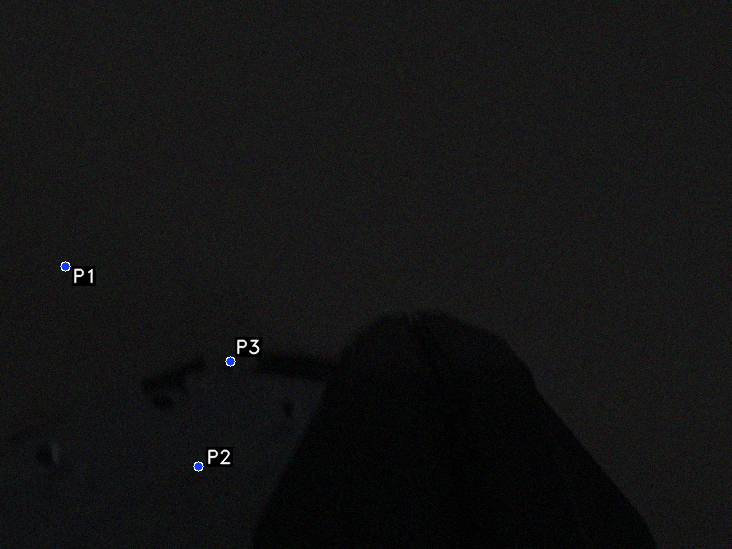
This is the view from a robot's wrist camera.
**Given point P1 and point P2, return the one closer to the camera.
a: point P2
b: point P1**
a

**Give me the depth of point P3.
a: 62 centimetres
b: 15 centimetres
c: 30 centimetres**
b

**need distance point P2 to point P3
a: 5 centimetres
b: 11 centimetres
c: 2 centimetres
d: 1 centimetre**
a

